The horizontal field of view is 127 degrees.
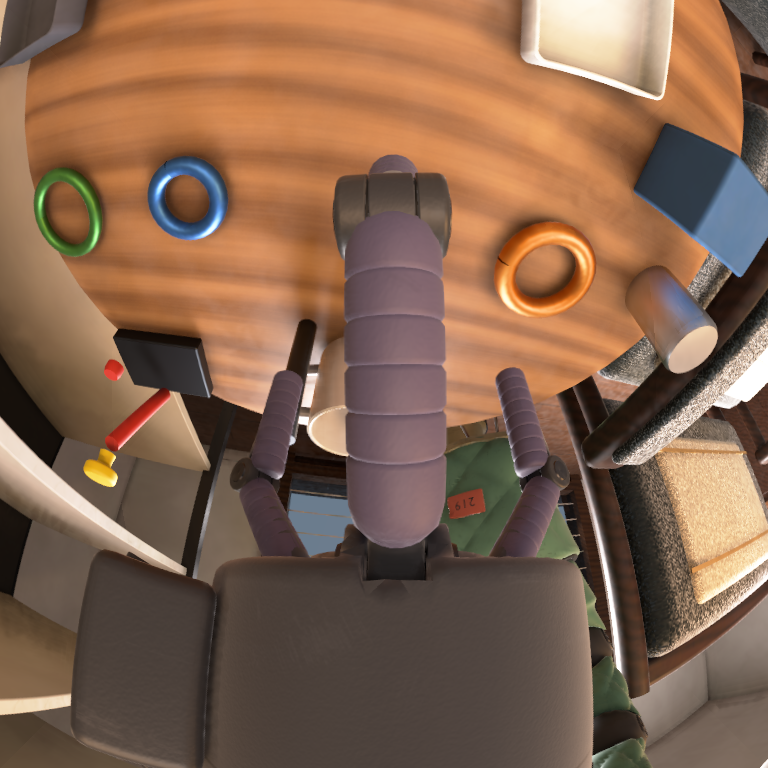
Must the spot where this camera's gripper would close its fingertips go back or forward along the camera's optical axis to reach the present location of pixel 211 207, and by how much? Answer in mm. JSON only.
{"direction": "forward", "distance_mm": 91}

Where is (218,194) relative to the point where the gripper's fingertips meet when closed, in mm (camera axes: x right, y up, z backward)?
(-130, 121, -83)

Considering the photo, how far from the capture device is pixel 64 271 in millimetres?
482

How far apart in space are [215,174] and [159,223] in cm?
6.8

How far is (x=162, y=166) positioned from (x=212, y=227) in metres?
0.069

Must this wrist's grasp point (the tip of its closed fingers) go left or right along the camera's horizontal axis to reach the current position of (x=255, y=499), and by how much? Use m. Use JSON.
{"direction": "left", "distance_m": 0.050}

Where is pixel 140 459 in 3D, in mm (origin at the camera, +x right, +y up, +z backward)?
(-1745, -541, -2020)

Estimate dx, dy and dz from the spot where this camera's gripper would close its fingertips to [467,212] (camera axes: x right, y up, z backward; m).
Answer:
(0.061, 0.113, -0.114)

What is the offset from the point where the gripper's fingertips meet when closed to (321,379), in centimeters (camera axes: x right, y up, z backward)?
(-6.4, -1.8, -19.0)

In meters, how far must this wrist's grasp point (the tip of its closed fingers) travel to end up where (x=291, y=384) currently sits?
0.052

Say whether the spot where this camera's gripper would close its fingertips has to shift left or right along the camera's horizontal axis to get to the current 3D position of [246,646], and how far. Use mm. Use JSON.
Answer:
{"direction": "left", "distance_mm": 24}

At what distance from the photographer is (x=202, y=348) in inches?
13.84

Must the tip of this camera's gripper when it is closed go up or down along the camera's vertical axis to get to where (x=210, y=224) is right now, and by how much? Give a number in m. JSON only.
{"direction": "up", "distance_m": 0.105}

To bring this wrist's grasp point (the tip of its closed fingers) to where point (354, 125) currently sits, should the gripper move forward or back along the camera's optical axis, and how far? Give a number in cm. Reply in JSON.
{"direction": "forward", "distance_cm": 6.3}

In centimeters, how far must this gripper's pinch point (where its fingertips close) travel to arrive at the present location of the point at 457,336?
22.9

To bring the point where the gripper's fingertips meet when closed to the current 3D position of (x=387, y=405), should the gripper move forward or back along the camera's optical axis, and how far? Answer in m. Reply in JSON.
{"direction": "back", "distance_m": 0.090}

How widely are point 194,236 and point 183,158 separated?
0.068m

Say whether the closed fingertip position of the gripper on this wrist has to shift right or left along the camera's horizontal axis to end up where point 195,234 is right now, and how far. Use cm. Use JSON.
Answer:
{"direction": "left", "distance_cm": 16.0}

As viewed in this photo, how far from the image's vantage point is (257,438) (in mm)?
129

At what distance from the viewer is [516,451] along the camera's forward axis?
0.123 m
